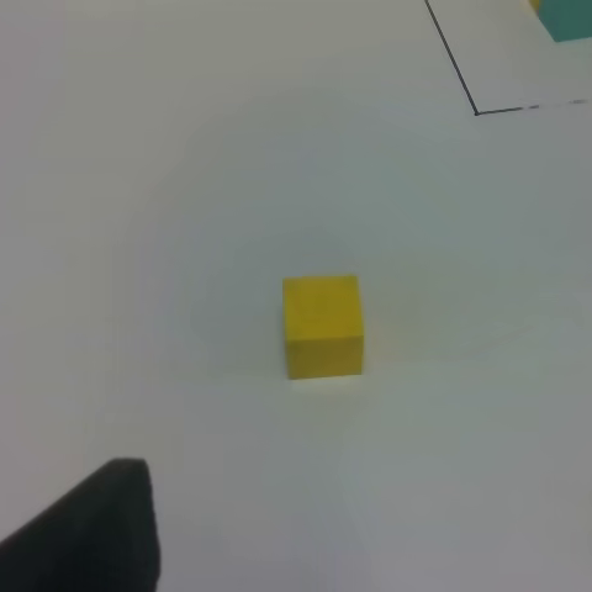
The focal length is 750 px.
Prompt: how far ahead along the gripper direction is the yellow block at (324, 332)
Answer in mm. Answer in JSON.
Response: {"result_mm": 238}

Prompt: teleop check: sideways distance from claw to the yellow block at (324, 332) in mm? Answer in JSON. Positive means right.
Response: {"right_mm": -34}

